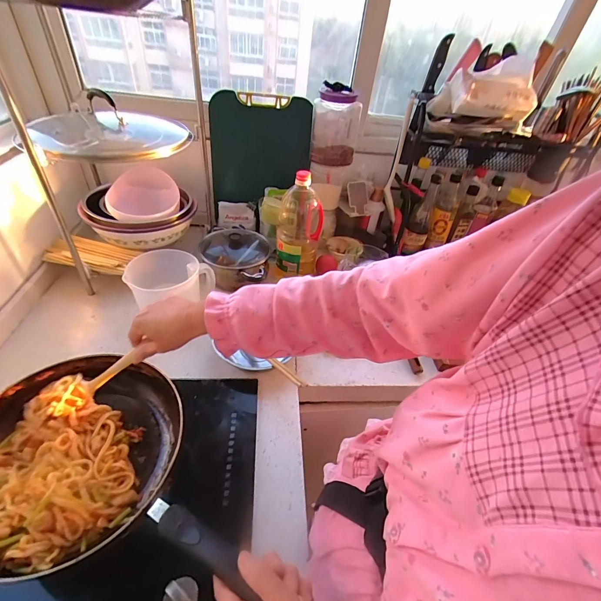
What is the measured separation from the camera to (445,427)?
238 millimetres

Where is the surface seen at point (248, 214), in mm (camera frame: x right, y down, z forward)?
(-152, -254, 948)

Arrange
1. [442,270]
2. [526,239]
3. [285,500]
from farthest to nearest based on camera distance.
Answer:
[285,500], [442,270], [526,239]

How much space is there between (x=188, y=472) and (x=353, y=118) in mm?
884

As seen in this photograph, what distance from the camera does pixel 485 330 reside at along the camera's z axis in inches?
10.06

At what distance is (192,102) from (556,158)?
101.1cm

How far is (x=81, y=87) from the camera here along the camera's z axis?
854mm

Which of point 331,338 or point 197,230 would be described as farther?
point 197,230

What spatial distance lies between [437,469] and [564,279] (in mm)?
152

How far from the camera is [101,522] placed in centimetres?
37.1

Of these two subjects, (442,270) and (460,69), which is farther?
(460,69)

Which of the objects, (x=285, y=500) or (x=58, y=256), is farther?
(x=58, y=256)

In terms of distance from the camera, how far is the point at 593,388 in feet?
0.531

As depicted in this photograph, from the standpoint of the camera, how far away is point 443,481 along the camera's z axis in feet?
0.736

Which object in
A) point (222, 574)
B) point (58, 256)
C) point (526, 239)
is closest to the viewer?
point (526, 239)

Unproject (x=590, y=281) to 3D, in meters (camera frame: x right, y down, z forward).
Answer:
(0.158, -0.010, 0.174)

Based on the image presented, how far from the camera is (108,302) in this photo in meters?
0.763

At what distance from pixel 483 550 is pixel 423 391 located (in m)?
0.134

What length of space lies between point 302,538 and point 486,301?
419mm

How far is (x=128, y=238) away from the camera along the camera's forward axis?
771 millimetres

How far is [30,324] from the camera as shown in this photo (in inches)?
27.62

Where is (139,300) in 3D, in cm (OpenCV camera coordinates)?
(-31.6, 0.0, 63.0)

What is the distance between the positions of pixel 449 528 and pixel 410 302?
17.6 cm
